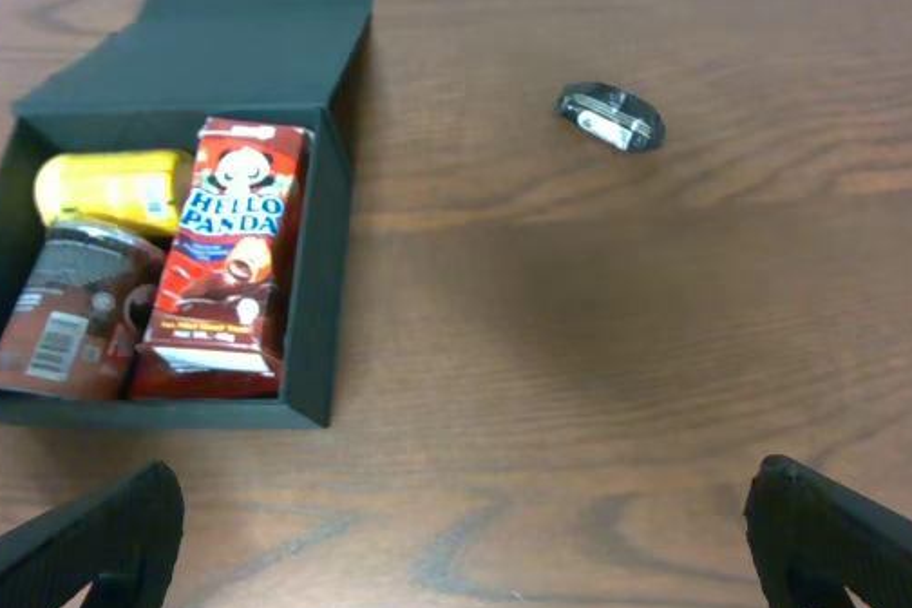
the can at (x=76, y=324) left-right relation to gripper - Left
the can at (x=76, y=324) forward separation from the jaw tips along the gripper's axis - 21.1 centimeters
